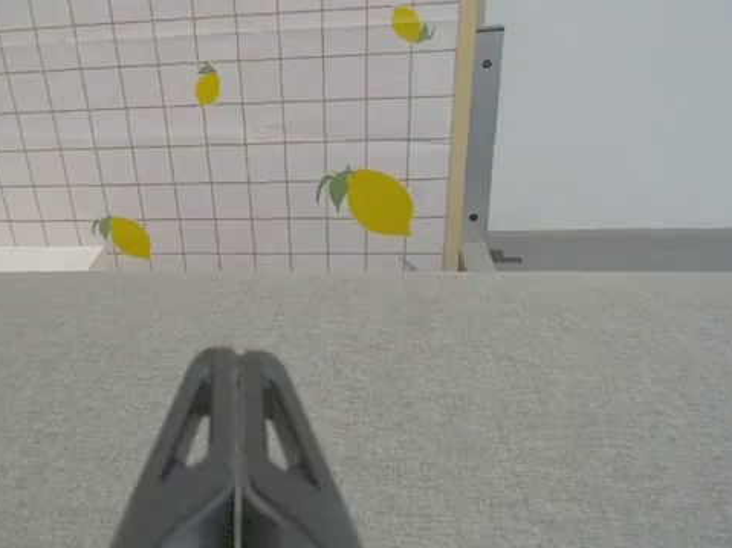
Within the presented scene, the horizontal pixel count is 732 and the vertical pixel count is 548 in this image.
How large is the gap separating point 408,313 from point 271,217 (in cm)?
58.3

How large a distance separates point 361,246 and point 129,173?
1.030ft

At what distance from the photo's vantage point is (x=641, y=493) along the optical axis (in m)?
0.289

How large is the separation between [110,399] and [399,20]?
25.36 inches

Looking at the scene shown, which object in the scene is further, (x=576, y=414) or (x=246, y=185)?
(x=246, y=185)

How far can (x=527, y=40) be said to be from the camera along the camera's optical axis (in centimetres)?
103.0

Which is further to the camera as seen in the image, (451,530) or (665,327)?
(665,327)

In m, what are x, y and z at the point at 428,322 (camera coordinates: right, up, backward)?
(0.031, -0.025, -0.400)

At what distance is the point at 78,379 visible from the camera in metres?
0.340

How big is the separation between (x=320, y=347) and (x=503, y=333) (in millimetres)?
90

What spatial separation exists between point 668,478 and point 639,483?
1.2 centimetres

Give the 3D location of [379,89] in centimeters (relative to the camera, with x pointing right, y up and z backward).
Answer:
(1.3, 21.0, -88.9)

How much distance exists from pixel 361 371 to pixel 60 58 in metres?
0.711

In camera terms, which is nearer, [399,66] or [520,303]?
[520,303]

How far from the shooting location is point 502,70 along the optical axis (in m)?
1.046

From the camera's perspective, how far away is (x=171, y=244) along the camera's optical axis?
0.992 metres

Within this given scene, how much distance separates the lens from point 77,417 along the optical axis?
0.312m

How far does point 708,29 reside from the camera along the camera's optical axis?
1023 millimetres

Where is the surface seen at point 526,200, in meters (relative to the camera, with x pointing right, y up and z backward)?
(0.220, 0.102, -1.135)

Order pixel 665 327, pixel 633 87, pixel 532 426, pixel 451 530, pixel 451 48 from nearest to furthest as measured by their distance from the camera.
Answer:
pixel 451 530
pixel 532 426
pixel 665 327
pixel 451 48
pixel 633 87

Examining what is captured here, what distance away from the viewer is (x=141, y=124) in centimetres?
91.4

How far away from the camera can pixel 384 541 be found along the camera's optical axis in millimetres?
262

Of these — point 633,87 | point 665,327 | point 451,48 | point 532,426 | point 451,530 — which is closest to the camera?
point 451,530
